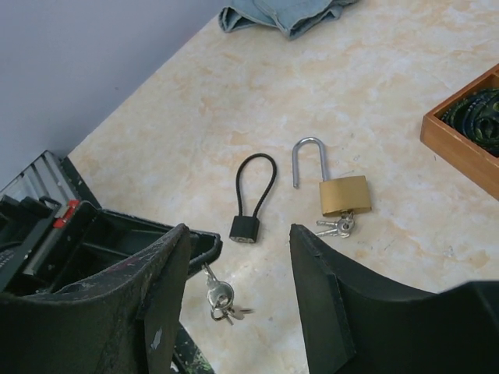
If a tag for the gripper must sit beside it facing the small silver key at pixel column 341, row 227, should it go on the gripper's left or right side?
Right.
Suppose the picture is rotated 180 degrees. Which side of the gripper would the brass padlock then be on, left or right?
Left.
